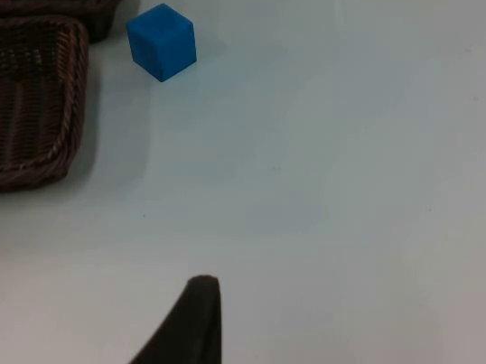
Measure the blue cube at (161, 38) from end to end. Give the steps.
Real size ≈ 6.7 cm
Edges: (147, 12), (179, 72)
Size in the image = √((179 − 147)² + (72 − 12)²) = 68 px
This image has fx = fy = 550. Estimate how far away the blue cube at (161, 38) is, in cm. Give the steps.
Distance from the camera = focal length × real size ÷ size in the image = 550 × 6.7 ÷ 68 = 54.2 cm
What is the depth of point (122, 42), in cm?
61.2
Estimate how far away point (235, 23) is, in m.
0.631
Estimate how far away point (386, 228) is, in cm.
45.2
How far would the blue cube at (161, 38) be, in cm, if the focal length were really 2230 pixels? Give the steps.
Distance from the camera = focal length × real size ÷ size in the image = 2230 × 6.7 ÷ 68 = 219.7 cm
